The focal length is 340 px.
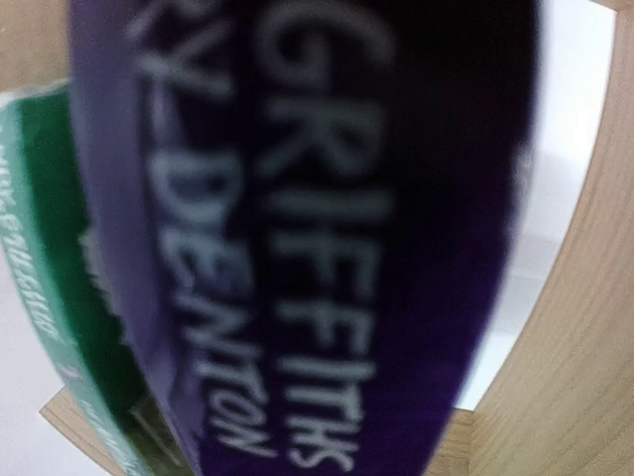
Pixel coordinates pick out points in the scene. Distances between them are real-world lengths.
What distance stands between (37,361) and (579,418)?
1.434ft

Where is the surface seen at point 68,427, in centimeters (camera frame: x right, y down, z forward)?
(-24.2, 19.0, 24.6)

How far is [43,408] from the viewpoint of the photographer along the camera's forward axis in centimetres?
25.5

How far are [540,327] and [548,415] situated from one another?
0.237ft

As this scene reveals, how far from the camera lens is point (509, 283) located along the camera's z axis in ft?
1.281

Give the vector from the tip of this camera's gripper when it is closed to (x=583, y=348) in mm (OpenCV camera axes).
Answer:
(156, 10, 50)

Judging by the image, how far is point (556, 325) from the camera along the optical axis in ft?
0.608

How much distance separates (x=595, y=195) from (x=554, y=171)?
19.3 centimetres

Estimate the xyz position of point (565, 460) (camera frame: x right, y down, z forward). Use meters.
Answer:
(0.136, 0.118, 0.119)

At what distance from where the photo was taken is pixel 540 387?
181 mm

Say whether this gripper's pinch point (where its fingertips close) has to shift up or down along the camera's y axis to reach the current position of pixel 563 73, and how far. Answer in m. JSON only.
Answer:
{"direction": "up", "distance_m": 0.230}

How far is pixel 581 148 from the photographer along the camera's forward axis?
0.293 metres

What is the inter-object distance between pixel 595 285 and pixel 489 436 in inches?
6.59

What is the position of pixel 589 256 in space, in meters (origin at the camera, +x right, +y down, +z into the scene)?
(0.171, 0.011, 0.160)

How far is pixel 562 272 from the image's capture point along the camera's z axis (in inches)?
7.67

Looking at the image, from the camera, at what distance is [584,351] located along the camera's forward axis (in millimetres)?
141

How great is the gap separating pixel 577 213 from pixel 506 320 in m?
0.280

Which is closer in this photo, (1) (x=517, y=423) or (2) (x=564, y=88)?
(1) (x=517, y=423)

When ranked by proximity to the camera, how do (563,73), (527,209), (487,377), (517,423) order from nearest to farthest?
1. (517,423)
2. (563,73)
3. (527,209)
4. (487,377)

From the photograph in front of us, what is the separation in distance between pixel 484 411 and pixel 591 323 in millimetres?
170

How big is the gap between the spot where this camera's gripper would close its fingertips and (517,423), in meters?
0.202

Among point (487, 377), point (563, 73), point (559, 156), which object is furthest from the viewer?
point (487, 377)

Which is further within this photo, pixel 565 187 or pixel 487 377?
pixel 487 377

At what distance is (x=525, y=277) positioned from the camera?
38.0 cm

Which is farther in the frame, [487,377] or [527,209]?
[487,377]

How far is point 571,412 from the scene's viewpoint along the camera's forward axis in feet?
0.439
